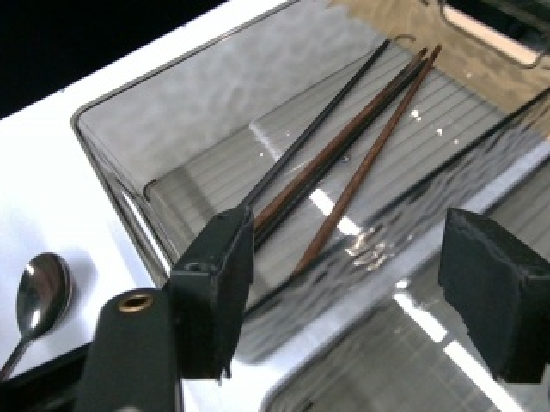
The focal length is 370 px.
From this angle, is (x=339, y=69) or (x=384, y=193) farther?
(x=339, y=69)

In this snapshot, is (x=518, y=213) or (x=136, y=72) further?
(x=136, y=72)

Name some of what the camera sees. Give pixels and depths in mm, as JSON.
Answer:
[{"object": "spoon", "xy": [40, 297], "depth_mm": 226}]

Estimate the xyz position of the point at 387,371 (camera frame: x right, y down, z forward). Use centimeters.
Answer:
(5.8, 8.6, 18.7)

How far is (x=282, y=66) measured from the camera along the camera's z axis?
0.270 meters

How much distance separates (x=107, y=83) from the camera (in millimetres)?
342

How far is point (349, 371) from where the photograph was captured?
7.49 inches

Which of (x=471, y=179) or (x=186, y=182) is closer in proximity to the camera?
(x=471, y=179)

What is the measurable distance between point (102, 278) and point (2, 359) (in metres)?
0.067

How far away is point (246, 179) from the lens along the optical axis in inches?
10.43

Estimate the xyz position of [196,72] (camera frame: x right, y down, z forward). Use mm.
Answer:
(-48, -83, 237)

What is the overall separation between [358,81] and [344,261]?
0.184 m

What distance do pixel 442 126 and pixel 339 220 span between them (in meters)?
0.106

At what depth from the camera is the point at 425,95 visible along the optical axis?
274 millimetres

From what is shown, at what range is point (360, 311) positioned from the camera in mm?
205

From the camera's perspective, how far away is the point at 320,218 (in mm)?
239

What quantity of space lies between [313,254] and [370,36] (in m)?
0.190

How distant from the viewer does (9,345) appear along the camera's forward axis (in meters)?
0.236
